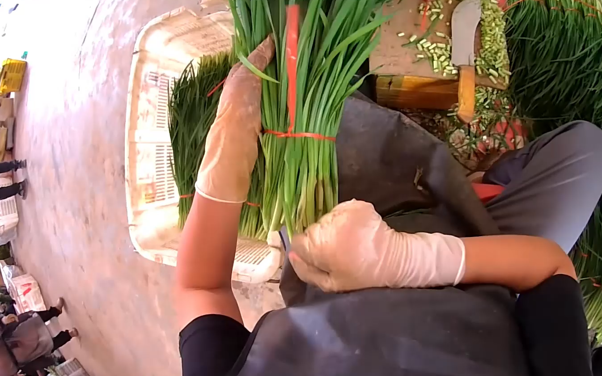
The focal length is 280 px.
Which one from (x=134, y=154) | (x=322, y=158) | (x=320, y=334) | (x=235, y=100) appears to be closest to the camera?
(x=320, y=334)

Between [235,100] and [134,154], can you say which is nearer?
[235,100]

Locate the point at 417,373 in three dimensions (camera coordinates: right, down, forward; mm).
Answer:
(89, 140, 161)

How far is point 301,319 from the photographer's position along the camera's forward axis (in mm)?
235

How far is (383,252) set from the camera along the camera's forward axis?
0.237 m

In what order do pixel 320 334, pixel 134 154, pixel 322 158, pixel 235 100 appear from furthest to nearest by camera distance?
pixel 134 154 → pixel 322 158 → pixel 235 100 → pixel 320 334

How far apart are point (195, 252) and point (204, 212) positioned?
5.2 centimetres

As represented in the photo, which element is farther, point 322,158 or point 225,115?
point 322,158

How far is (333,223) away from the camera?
0.243 metres

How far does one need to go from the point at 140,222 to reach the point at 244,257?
332 millimetres

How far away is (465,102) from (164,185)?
83.0cm

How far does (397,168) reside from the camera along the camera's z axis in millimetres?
435

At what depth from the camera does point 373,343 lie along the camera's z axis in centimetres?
19.8

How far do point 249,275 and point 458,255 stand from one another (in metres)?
0.444

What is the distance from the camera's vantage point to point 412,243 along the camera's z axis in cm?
24.6

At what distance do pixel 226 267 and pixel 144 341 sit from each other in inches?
63.12

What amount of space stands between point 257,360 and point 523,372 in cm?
23.1

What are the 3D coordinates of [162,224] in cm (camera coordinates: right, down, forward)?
(-42.1, 10.1, 75.5)

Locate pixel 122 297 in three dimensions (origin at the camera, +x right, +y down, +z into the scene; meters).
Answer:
(-1.102, 0.635, 1.317)

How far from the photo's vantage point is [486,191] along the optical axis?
44.7 centimetres

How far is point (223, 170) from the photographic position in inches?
11.29

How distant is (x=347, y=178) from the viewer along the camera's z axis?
1.417 ft
